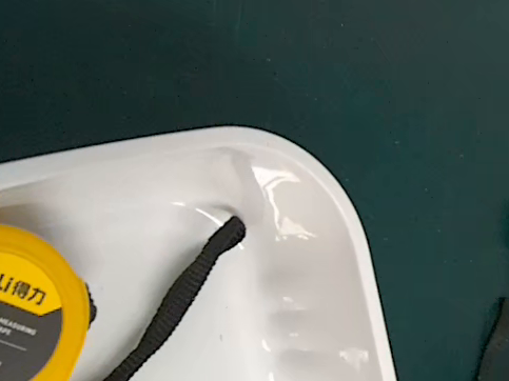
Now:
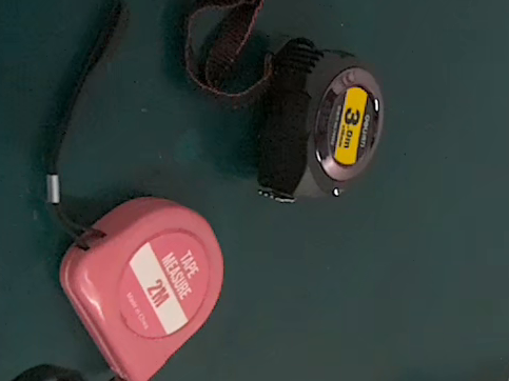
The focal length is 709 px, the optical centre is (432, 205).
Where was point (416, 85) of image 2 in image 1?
out of view
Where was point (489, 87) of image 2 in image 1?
out of view
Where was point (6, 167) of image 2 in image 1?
out of view
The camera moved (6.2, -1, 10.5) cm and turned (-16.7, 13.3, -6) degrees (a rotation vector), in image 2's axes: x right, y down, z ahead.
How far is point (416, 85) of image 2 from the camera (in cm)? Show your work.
Match in image 1: out of view, so can't triangulate
Depth by eye ≈ 40.6 cm
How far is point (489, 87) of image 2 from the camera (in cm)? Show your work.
Match in image 1: out of view, so can't triangulate
Depth by eye ≈ 47.0 cm
